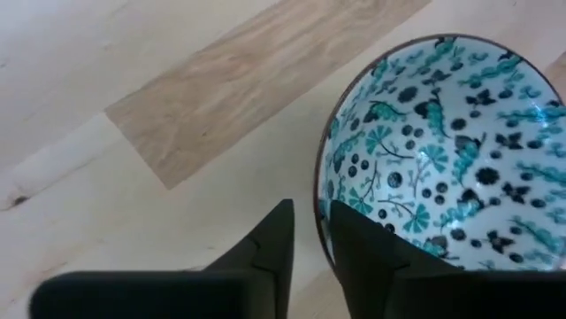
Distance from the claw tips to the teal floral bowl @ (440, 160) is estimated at 3 inches.
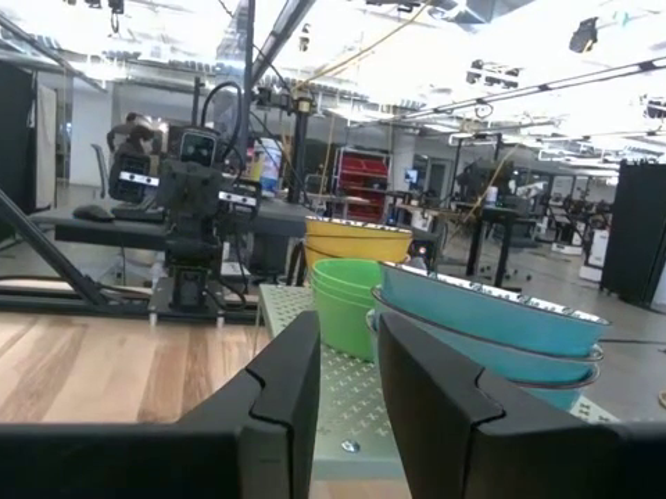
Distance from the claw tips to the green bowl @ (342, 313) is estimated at 9 inches.
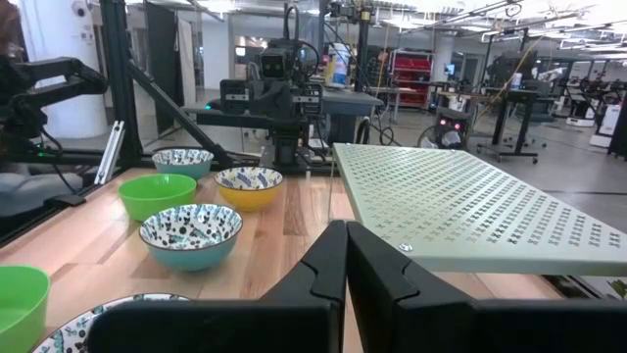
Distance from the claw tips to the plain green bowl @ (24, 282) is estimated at 14 inches.
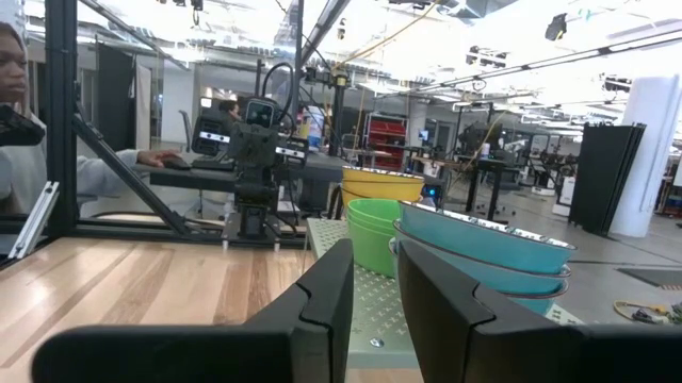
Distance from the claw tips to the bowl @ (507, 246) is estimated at 5 inches.
